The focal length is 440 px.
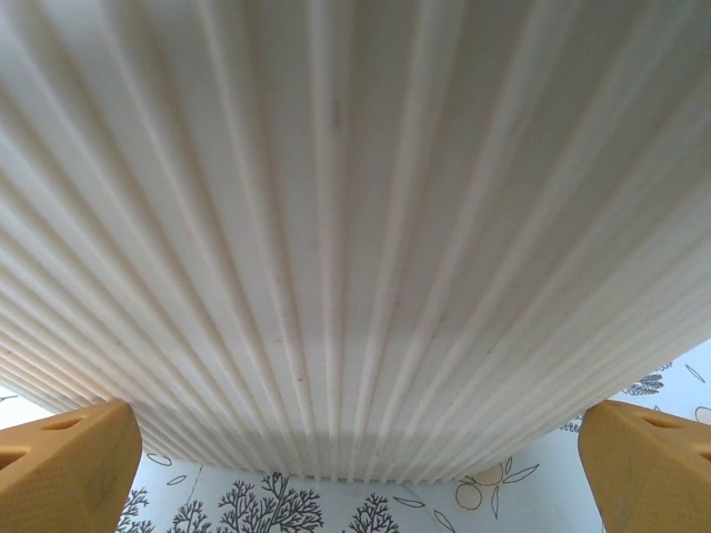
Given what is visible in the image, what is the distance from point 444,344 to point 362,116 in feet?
0.14

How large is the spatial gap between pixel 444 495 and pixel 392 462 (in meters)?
0.03

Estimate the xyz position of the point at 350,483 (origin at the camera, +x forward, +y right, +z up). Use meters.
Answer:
(0.141, -0.002, -0.071)

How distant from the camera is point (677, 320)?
6.3 centimetres

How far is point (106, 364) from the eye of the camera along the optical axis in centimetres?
8.5

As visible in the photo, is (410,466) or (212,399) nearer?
(212,399)

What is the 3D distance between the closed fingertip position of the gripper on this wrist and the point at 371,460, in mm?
35

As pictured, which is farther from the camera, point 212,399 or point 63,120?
point 212,399

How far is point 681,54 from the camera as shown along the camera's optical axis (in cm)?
3.7

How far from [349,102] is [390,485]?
134mm

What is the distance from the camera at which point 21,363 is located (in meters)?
0.09

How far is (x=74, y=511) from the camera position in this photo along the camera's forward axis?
7.5cm

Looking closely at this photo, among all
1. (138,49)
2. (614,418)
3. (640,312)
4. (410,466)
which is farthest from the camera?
(410,466)

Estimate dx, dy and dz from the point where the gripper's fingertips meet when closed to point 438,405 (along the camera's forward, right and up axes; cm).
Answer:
(-0.4, 1.6, 0.5)

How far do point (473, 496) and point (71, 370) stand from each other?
0.12m

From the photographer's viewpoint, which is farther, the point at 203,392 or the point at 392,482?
the point at 392,482

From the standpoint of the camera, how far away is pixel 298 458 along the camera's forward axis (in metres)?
0.12

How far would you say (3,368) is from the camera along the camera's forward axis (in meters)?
0.09

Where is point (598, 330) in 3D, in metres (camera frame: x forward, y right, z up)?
(0.066, 0.036, -0.010)

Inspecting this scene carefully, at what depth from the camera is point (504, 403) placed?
89 millimetres

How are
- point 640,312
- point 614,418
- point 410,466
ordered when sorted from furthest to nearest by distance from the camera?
point 410,466 → point 614,418 → point 640,312

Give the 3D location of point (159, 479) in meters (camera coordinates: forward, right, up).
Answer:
(0.140, -0.064, -0.069)

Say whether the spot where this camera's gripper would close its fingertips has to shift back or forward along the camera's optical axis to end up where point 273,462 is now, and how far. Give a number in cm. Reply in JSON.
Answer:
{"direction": "forward", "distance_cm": 3.7}

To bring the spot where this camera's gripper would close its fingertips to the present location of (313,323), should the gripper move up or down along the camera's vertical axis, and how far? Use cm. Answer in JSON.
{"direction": "up", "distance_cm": 2.5}

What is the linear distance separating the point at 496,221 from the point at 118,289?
54mm

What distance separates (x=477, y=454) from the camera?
0.12 meters
